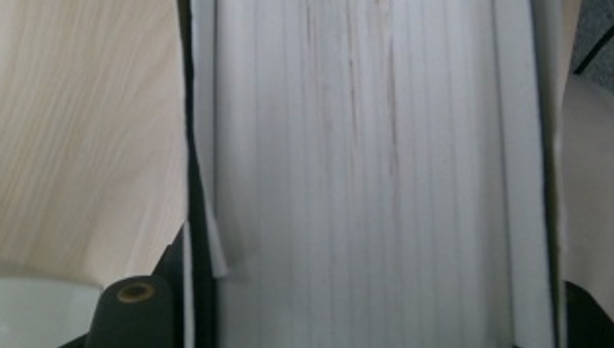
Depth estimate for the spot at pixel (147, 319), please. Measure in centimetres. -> 6.5 cm.
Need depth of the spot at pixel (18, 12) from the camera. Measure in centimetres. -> 27.1 cm.
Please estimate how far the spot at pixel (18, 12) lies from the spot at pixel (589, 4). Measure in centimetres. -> 127.9 cm.
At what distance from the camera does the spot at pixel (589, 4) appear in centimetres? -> 112.7 cm.
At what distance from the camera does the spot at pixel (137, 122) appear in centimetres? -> 26.2 cm.
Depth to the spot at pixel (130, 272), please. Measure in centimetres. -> 24.3 cm.
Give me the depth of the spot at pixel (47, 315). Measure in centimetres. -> 23.6 cm.
